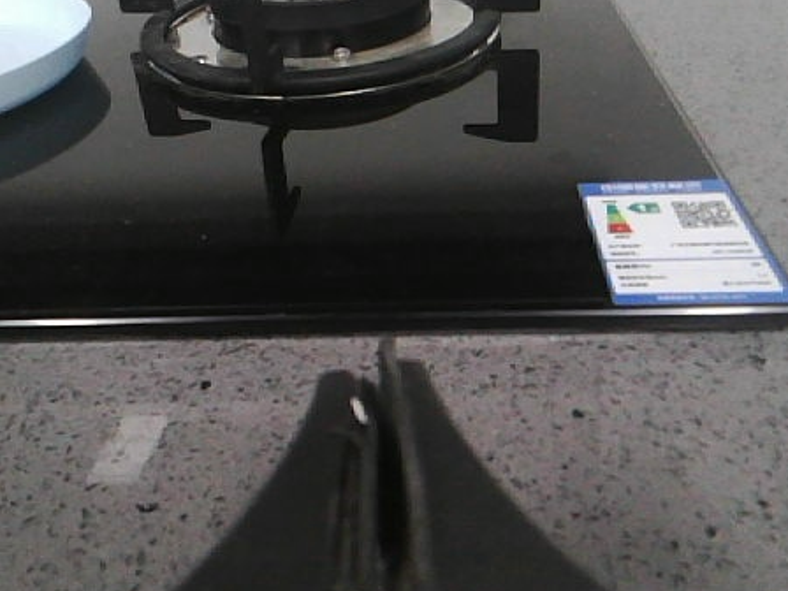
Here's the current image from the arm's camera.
How far does the blue energy label at (679, 240) sit from the gripper fingertips? Answer in millimeters.
166mm
